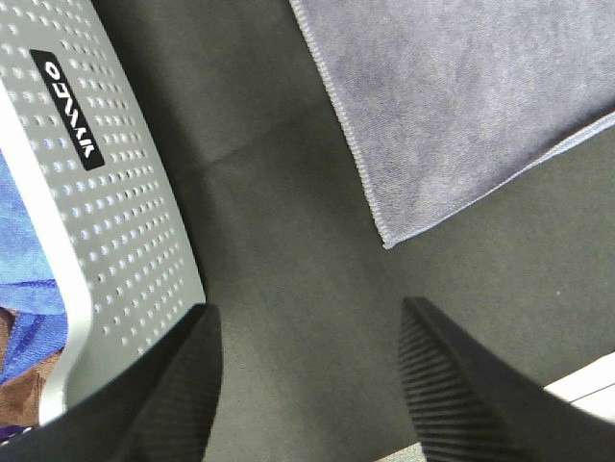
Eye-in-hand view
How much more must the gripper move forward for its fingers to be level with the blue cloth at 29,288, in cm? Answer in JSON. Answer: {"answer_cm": 16.7}
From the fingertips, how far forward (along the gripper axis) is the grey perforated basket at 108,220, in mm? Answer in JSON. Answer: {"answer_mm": 114}
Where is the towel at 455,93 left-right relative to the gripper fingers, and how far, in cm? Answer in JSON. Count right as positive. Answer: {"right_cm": 10.1}
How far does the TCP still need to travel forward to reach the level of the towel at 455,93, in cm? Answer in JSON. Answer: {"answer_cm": 21.4}
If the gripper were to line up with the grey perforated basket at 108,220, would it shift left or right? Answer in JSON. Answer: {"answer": "left"}
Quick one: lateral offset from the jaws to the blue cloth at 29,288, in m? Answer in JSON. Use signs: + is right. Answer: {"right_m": -0.173}
